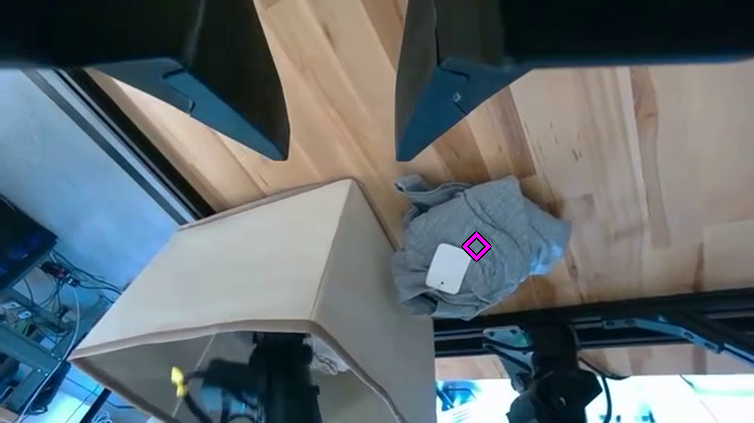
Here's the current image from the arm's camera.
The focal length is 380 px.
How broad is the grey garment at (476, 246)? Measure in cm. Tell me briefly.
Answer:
Around 16.8 cm across.
